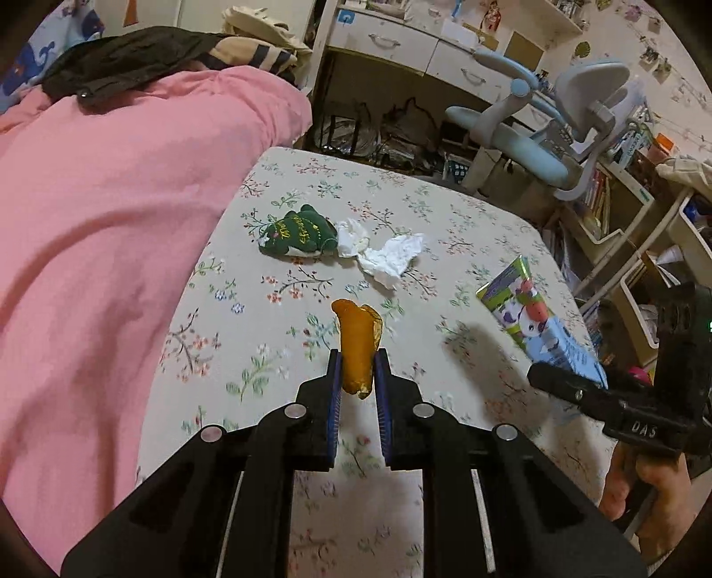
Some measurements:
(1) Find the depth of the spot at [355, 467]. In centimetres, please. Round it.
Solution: approx. 14 centimetres
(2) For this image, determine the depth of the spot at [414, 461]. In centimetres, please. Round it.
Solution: approx. 6 centimetres
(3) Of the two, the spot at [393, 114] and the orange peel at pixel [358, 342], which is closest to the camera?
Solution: the orange peel at pixel [358, 342]
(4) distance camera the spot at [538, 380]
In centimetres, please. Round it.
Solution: approx. 14 centimetres
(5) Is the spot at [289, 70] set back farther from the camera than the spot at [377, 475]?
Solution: yes
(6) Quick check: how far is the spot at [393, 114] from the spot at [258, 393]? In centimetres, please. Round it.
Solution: approx. 162 centimetres
